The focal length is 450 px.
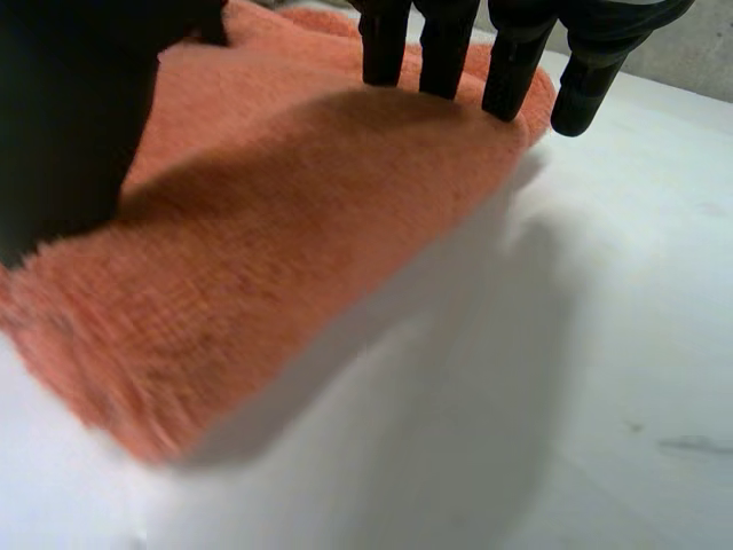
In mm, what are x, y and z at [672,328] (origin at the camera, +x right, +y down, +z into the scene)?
(104, 19, 150)

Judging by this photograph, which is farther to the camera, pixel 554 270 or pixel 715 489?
pixel 554 270

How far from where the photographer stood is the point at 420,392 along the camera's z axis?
11.8cm

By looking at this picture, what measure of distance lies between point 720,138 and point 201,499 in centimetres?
42.5

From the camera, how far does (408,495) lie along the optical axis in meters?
0.097

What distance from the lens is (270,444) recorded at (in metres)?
0.104

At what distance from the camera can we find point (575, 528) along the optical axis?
9.5cm

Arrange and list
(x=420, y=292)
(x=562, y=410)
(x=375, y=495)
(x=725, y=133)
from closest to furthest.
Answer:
(x=375, y=495)
(x=562, y=410)
(x=420, y=292)
(x=725, y=133)

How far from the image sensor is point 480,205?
20.1 centimetres

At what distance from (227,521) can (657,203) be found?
0.238 metres

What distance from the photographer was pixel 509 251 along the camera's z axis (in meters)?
0.174

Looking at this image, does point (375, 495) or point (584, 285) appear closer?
point (375, 495)

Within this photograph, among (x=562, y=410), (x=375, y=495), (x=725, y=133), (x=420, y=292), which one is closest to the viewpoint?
(x=375, y=495)

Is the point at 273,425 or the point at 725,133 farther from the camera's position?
the point at 725,133

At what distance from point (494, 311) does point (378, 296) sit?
0.038m

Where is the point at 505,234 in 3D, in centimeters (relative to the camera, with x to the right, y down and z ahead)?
(5.8, -1.5, 18.3)

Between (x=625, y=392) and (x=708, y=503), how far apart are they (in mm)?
30

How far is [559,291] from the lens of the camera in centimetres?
15.8

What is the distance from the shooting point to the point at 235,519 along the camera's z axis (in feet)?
0.299

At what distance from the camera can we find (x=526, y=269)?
0.166 meters

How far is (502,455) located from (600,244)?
117 millimetres

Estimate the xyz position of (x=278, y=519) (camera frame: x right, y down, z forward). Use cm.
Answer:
(-1.7, 5.0, 9.0)

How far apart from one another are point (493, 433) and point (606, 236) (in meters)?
0.122
